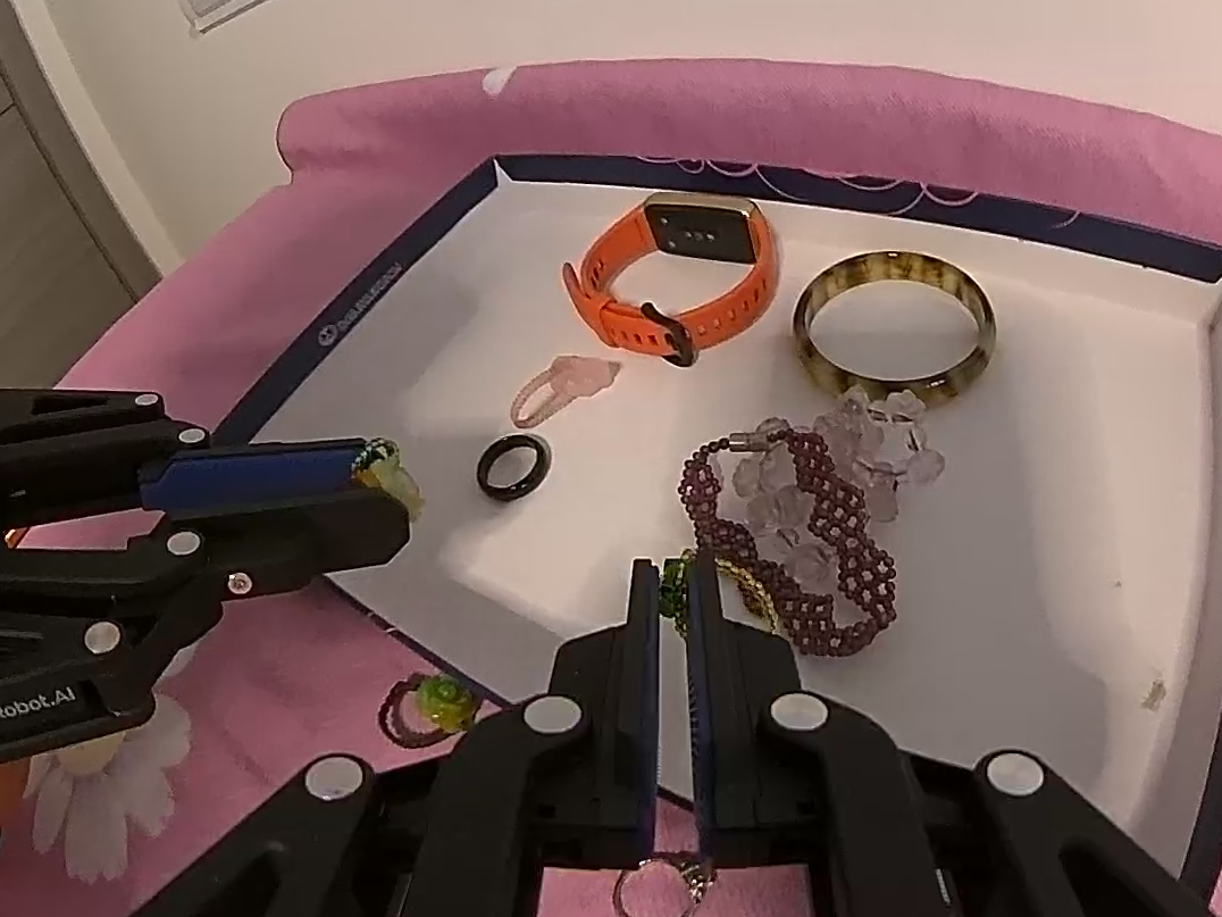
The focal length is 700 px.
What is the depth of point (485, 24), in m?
0.349
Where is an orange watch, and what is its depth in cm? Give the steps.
Location: (721, 228)
Edge pixels: (598, 335), (761, 215)
Size in the image = √((761 - 598)² + (335 - 215)²) = 202 px
Real size ≈ 6.7 cm
Depth = focal length × real size / size in the image = 700 × 6.7 / 202 = 23.2 cm
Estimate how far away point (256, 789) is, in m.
0.149
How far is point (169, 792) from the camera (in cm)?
15.0
